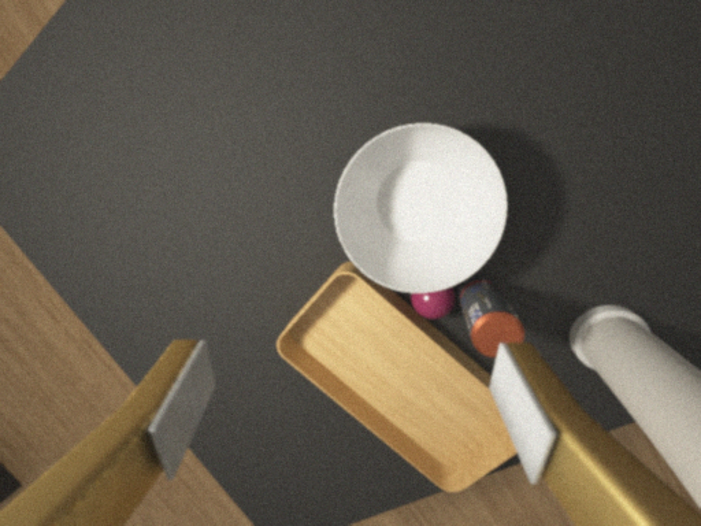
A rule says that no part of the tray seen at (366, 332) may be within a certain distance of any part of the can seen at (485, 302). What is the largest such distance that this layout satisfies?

roughly 5.5 cm

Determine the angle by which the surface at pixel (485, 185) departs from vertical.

roughly 22 degrees

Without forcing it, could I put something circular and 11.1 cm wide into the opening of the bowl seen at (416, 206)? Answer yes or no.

yes

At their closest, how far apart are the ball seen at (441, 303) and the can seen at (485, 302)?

roughly 0.7 cm

